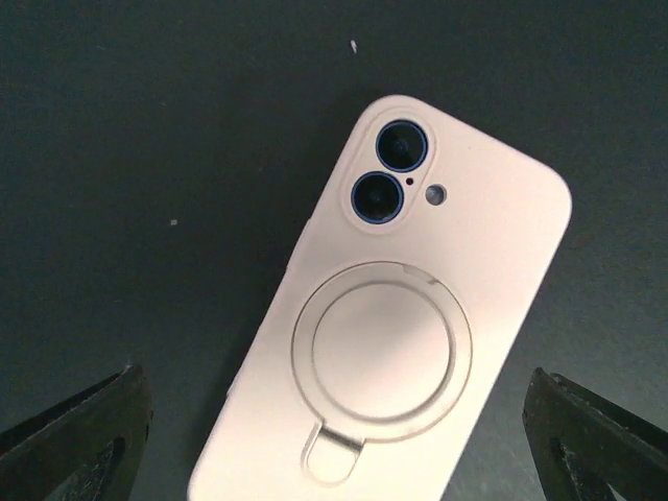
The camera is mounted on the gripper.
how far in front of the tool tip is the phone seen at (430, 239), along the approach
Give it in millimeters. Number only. 46
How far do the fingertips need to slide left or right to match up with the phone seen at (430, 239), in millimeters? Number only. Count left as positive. -29
